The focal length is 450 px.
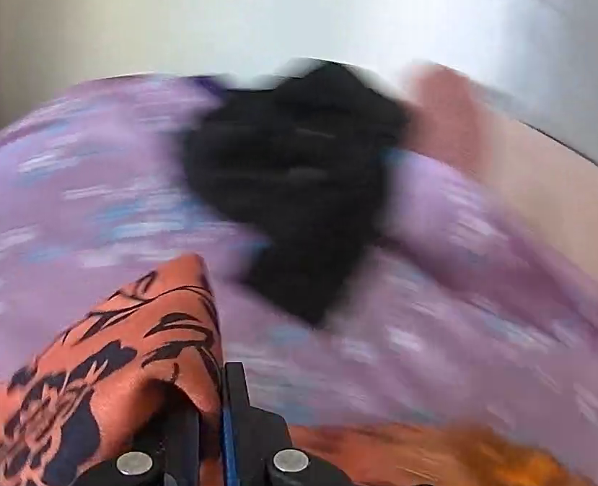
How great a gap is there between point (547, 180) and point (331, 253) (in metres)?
0.337

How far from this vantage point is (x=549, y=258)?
20.39 inches

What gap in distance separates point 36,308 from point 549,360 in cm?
59.3

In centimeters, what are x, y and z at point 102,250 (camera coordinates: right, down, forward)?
(-19.5, 0.7, 41.2)

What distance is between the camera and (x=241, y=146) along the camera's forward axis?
1.438 ft

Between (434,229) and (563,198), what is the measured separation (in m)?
0.209

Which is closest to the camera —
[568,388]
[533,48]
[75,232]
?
[75,232]

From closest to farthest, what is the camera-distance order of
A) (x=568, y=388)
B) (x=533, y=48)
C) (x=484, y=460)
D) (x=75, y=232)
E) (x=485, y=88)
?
(x=484, y=460) < (x=75, y=232) < (x=568, y=388) < (x=533, y=48) < (x=485, y=88)

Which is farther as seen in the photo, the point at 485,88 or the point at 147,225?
the point at 485,88

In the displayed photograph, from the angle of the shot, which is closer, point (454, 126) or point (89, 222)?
point (89, 222)

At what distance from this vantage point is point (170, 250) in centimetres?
44.0

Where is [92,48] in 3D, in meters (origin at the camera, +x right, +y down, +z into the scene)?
(-0.410, -0.415, 0.787)

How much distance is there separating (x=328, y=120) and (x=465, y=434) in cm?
41.4

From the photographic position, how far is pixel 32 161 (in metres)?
0.473

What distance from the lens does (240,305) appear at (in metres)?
0.417

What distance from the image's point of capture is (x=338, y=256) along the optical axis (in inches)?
18.69

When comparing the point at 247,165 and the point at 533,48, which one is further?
the point at 533,48

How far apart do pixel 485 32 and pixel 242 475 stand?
778 mm

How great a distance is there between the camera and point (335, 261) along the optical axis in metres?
0.470

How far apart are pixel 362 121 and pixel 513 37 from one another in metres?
0.343

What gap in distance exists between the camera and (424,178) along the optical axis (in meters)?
0.547

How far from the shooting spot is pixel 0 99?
812 millimetres

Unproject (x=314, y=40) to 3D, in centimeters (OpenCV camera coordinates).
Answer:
(4.0, -35.4, 72.3)
